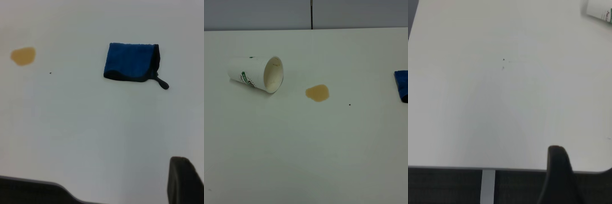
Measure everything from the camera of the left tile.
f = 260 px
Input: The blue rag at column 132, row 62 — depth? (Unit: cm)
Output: I'd say 60.7 cm.
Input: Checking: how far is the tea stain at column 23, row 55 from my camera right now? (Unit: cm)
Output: Around 62.6 cm.
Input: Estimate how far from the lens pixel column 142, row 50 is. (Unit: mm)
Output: 625 mm from the camera.
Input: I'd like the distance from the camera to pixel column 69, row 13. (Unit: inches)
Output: Somewhere near 27.8 in.
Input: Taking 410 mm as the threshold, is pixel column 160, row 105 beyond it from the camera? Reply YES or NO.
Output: YES.
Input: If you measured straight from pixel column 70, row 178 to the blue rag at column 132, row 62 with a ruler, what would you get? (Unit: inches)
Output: Estimated: 11.7 in.
